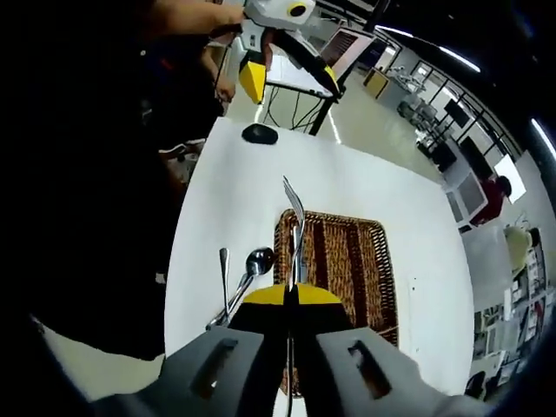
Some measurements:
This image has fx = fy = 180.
<question>distance camera pixel (223, 254)
Write numbers in words.</question>
<answer>Three hundred seven millimetres</answer>
<question>Which of pixel (234, 300) or pixel (322, 206) is the shorter distance from the camera?</question>
<answer>Pixel (234, 300)</answer>
<question>From where this photo was taken, how far away is pixel (398, 155)? Write numbers in words.</question>
<answer>Two thousand six hundred thirty-six millimetres</answer>
<question>Give the depth of pixel (185, 245) relative to the camera. Write numbers in words.</question>
<answer>Two hundred ninety-one millimetres</answer>
<question>Distance, pixel (322, 206) to pixel (185, 245)? Write numbers in words.</question>
<answer>Three hundred sixteen millimetres</answer>
